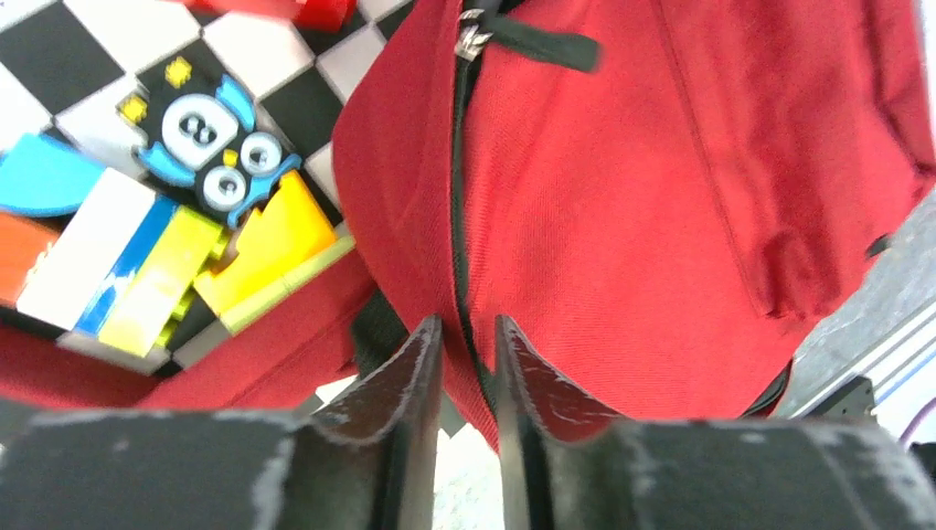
Query: Holding the camera still, in which sideways direction must the bag at <648, 203> be moved to be centred in the image?
Result: left
Query: Which lateral direction in the image, right or left, should the black zipper at <566, 50> be shifted to align with the gripper?
Result: left
Query: vertically in the picture, does the bag at <648, 203> go down or up to reach the black zipper at <566, 50>?
Result: up
